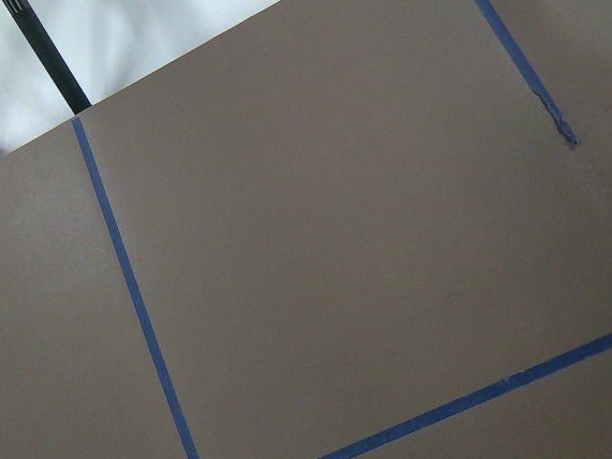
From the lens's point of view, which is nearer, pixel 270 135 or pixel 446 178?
pixel 446 178

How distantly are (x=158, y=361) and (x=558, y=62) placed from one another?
440mm

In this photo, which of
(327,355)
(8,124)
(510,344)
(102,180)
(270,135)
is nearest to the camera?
(510,344)

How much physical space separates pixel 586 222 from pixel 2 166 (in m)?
0.568

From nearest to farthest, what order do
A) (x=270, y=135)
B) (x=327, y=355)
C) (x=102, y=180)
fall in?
1. (x=327, y=355)
2. (x=270, y=135)
3. (x=102, y=180)

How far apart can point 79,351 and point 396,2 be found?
0.444 metres

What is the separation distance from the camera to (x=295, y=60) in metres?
0.475

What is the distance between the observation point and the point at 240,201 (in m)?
0.466

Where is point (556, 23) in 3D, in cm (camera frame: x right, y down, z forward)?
(21.5, -17.7, 42.6)

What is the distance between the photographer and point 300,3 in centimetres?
48.2

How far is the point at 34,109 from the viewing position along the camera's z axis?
0.656 metres

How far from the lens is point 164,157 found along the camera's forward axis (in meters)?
0.490

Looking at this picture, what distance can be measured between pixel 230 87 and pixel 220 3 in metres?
0.196

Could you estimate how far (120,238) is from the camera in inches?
19.18

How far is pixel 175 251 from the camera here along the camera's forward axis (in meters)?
0.472

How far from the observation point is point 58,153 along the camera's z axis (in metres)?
0.518

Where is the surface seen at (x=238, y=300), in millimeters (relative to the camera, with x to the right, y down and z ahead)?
(-61, 64, 452)

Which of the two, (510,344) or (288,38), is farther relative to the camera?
(288,38)

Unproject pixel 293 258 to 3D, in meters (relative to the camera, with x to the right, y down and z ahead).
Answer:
(-0.012, 0.026, 0.446)

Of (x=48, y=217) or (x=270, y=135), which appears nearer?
(x=270, y=135)

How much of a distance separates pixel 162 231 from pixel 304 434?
227mm

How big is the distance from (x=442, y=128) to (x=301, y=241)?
0.158 meters

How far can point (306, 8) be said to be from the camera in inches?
18.92
